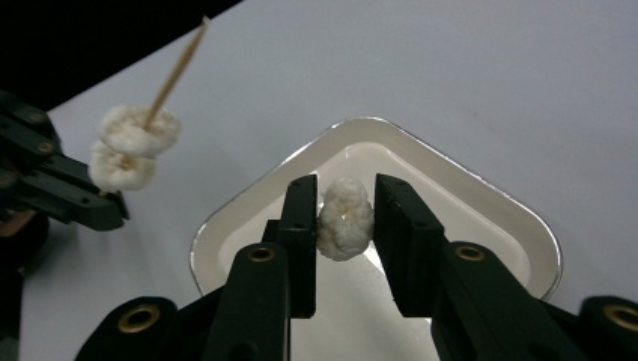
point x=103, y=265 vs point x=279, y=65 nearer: point x=103, y=265
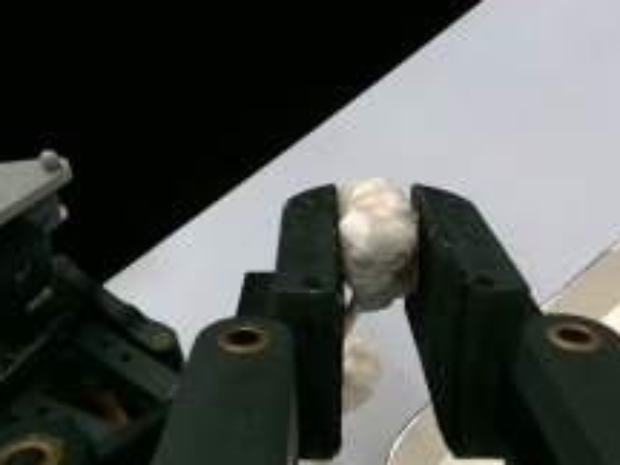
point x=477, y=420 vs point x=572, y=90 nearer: point x=477, y=420
